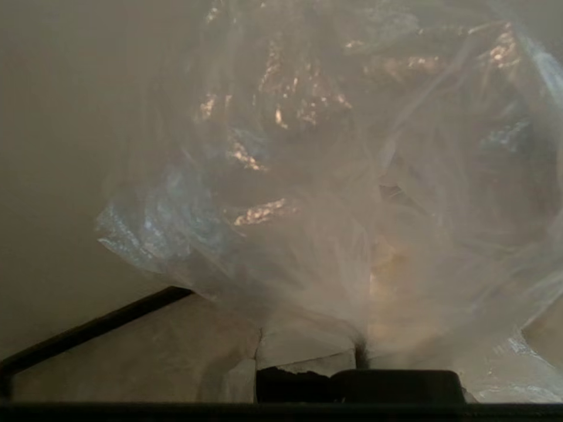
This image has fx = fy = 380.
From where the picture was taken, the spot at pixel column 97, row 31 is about 46 cm away.
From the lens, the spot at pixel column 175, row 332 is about 85 cm away.
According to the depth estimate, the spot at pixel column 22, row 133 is 53 cm from the camera.
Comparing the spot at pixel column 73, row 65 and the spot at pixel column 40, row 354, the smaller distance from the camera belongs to the spot at pixel column 73, row 65.
